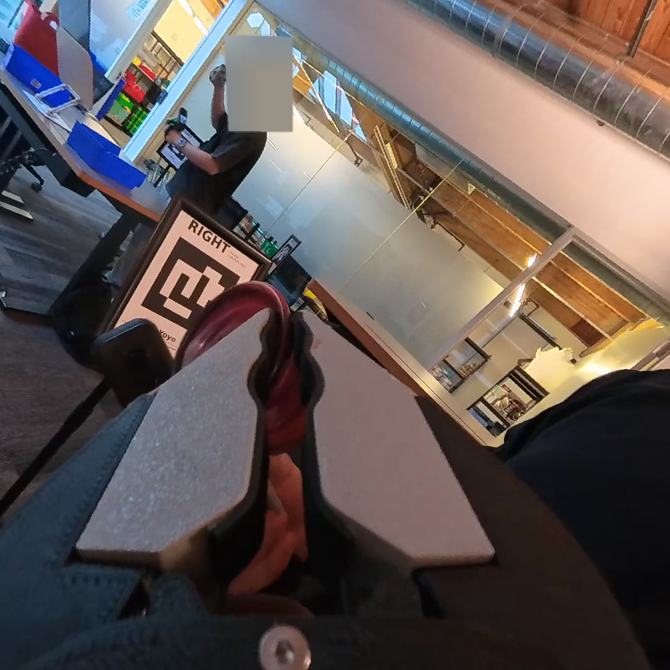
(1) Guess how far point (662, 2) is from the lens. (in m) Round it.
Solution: approximately 2.77m
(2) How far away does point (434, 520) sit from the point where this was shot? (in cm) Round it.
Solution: approximately 7cm
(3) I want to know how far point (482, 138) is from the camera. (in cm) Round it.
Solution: approximately 342cm
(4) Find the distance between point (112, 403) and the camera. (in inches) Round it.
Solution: approximately 74in
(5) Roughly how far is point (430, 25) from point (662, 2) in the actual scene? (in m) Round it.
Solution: approximately 1.52m
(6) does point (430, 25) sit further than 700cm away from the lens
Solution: no
